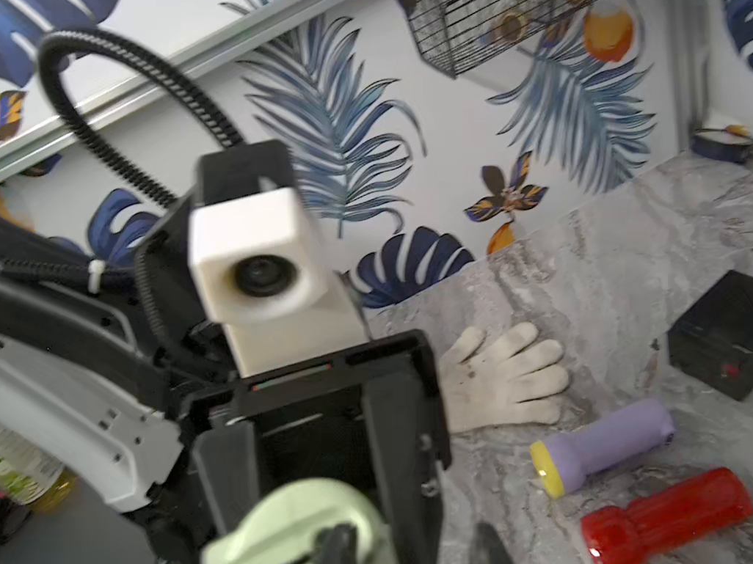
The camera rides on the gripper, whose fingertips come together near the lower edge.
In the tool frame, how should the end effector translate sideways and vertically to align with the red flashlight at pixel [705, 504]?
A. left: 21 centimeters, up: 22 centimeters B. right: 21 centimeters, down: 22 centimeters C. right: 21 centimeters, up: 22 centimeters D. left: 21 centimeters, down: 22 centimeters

B

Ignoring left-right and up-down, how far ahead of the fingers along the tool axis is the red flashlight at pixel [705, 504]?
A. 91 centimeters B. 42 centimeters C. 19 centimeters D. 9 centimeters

C

